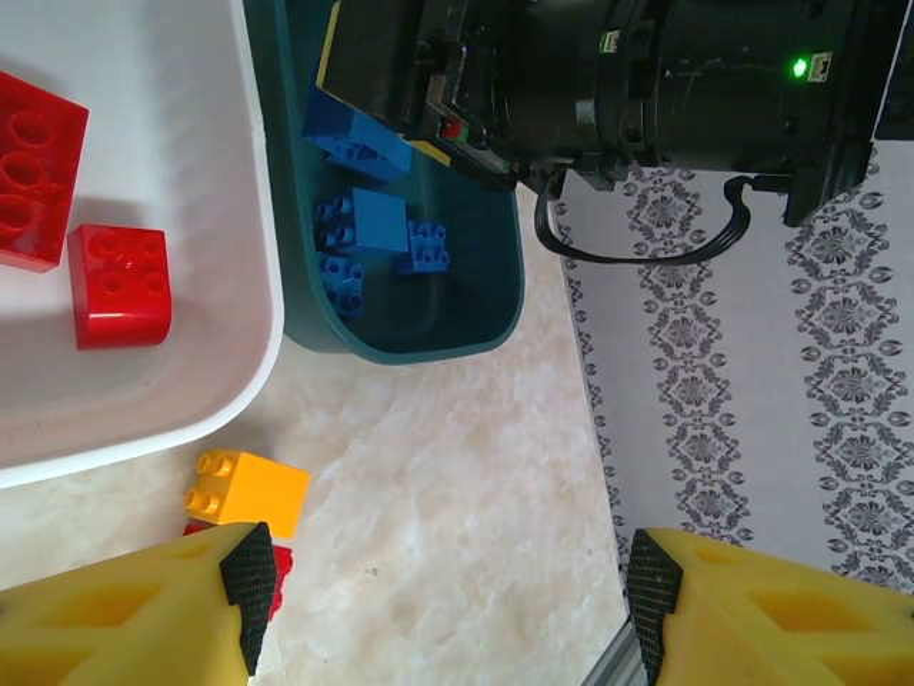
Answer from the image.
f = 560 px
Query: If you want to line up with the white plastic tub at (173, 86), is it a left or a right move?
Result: left
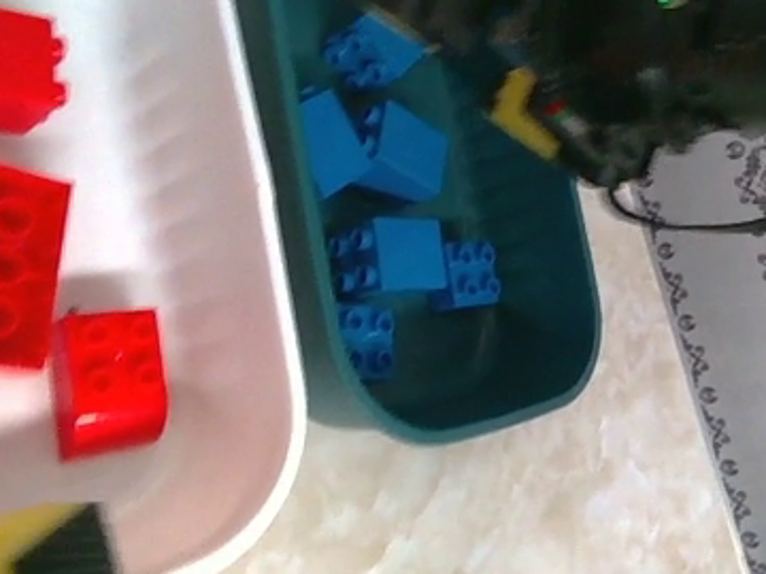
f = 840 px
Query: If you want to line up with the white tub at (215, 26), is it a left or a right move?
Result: left
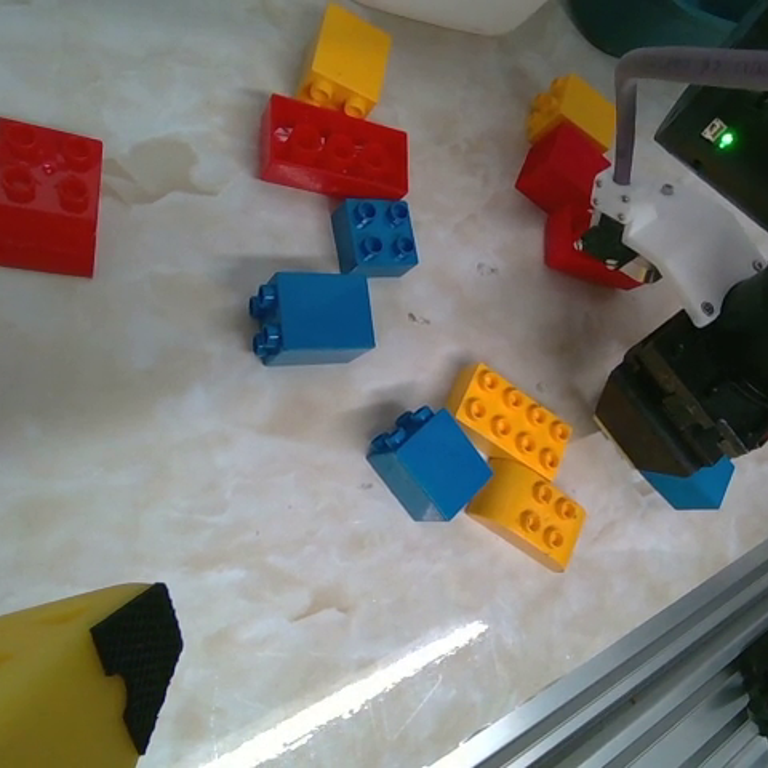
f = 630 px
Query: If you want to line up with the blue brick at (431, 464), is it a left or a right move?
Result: left
